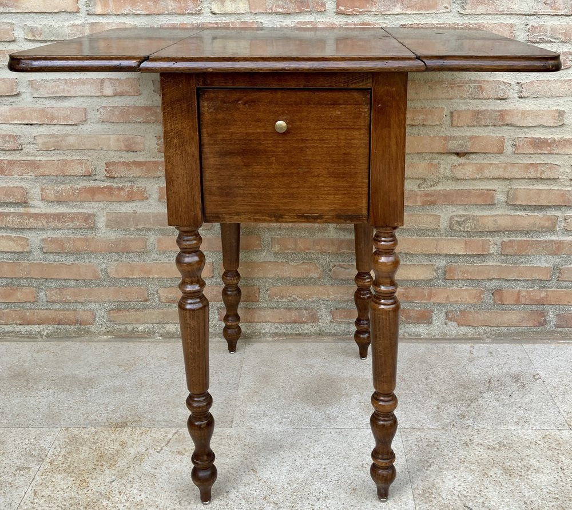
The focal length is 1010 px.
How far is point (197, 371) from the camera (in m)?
1.71
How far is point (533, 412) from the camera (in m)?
1.97
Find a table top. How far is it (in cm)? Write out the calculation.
Location: (285, 51)
Edges: (12, 55), (553, 51)
Apparent size = sqrt((553 - 12)^2 + (55 - 51)^2) = 541 px
True size ≈ 84.0 cm
Distance from the camera = focal length * true size / apparent size = 1010 * 84.0 / 541 = 156.8 cm
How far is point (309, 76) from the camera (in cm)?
155.0
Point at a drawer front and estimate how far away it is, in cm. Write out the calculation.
Location: (284, 157)
Edges: (202, 152), (368, 157)
Apparent size = sqrt((368 - 202)^2 + (157 - 152)^2) = 166 px
True size ≈ 26.2 cm
Distance from the camera = focal length * true size / apparent size = 1010 * 26.2 / 166 = 159.4 cm
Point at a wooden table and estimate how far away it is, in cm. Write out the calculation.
Location: (289, 164)
Edges: (277, 32), (381, 496)
Apparent size = sqrt((381 - 277)^2 + (496 - 32)^2) = 476 px
True size ≈ 75.1 cm
Distance from the camera = focal length * true size / apparent size = 1010 * 75.1 / 476 = 159.4 cm
